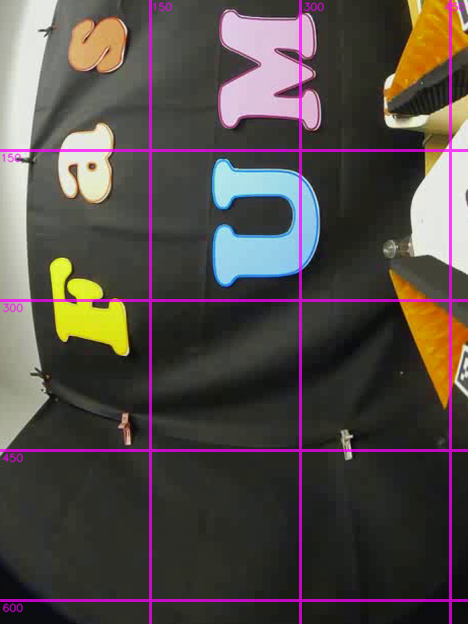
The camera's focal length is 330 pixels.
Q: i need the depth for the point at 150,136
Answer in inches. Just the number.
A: 30.1
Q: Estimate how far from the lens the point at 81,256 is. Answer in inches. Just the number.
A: 35.6
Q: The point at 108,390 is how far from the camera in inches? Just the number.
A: 41.2
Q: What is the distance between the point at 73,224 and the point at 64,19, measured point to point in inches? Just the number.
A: 29.5
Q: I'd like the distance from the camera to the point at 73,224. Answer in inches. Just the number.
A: 34.4
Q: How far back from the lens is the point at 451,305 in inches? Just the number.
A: 3.4
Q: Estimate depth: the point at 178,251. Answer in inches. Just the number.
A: 34.0
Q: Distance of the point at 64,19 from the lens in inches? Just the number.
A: 25.0
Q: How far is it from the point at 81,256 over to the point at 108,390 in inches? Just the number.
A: 18.3
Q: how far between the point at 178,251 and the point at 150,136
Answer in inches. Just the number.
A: 13.0
